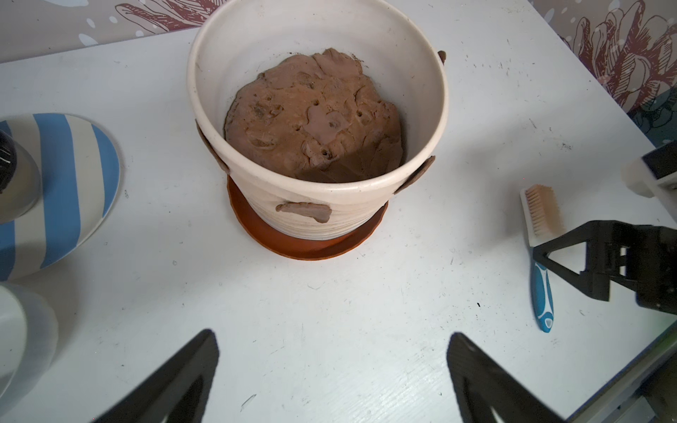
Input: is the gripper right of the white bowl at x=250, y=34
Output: yes
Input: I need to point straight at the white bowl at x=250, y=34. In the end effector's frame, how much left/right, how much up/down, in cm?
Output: left by 7.9 cm and up by 12.3 cm
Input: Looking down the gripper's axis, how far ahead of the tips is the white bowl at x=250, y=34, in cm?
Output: 20.7 cm
